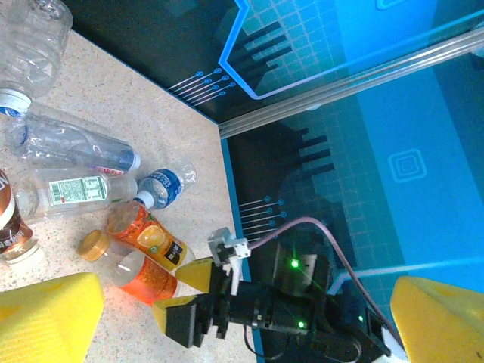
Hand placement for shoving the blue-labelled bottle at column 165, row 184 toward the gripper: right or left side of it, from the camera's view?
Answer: Left.
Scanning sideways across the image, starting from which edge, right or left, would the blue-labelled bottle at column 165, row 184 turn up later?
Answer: Right.
